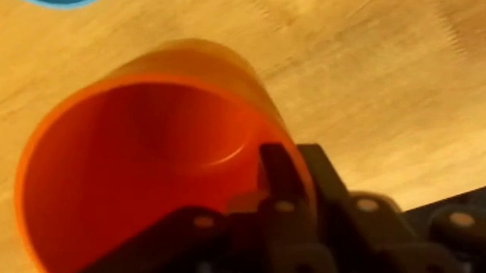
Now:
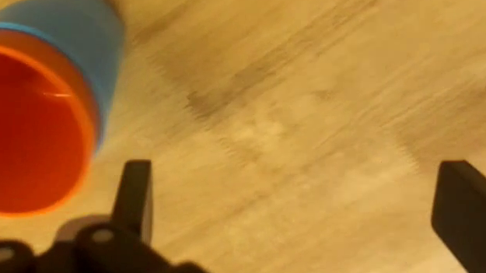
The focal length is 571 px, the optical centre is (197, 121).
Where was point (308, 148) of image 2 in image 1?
[343, 13]
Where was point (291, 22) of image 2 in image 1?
out of view
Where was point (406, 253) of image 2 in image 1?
[435, 134]
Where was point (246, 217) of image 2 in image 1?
[275, 84]
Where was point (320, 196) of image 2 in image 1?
[351, 67]
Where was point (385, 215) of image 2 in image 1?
[414, 92]
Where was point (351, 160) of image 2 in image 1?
[386, 30]
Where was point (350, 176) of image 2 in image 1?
[383, 47]
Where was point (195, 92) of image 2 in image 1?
out of view
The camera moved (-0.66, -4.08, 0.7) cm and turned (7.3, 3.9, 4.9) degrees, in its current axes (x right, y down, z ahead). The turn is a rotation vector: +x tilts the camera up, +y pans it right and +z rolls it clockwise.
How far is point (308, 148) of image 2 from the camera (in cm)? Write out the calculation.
Match in image 1: (343, 13)
Lens distortion: small
With the camera's turn undone = (343, 13) rotated by (-7.3, -3.9, -4.9) degrees = (294, 78)
Shift in y = 78 - 148 = -70 px
Pixels from centre = 78 - 121 = -43 px
Depth = (focal length × move down - pixels from centre × move ahead) / shift = (571 × (-4.08) - (-43) × 0.7) / (-70) = (-2329.68 - (-30.1)) / (-70) = -2299.58 / (-70) = 32.9 cm
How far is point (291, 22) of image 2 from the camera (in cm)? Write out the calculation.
Match in image 1: out of view, so can't triangulate
Estimated depth ≈ 29.1 cm
